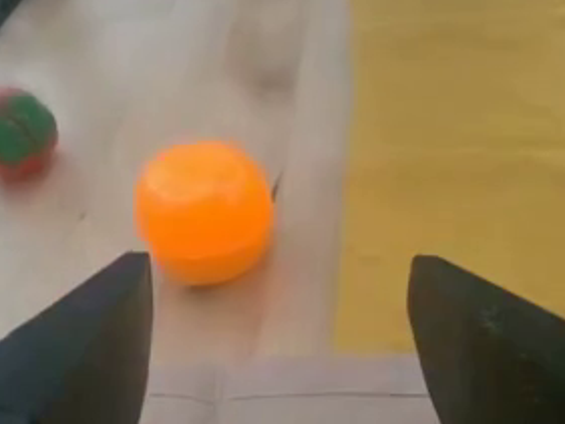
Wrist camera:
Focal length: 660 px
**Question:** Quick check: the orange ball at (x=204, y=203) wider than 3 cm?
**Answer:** Yes

